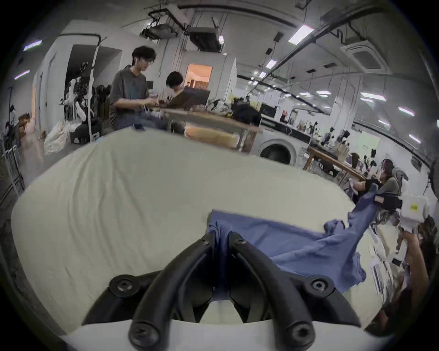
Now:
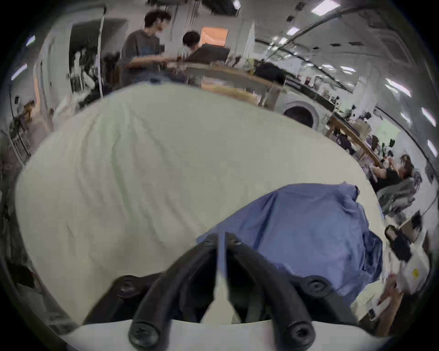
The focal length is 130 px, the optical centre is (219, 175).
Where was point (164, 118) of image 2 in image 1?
[143, 174]
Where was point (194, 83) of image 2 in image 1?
[177, 126]
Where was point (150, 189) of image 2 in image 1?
[130, 244]
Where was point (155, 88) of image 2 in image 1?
[139, 135]
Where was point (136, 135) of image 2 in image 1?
[119, 192]
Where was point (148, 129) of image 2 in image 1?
[128, 186]
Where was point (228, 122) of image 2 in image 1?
[200, 176]
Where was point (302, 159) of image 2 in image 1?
[271, 204]
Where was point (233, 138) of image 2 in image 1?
[203, 193]
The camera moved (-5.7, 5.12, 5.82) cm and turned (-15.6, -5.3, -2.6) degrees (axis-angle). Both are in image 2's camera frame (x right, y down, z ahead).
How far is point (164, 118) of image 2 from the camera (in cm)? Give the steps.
Match in image 1: (143, 174)
Lens distortion: too large to triangulate
Estimated depth ≈ 36.9 cm
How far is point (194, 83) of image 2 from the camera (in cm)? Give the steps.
Match in image 1: (177, 126)
Lens distortion: too large to triangulate
Estimated depth ≈ 124.1 cm
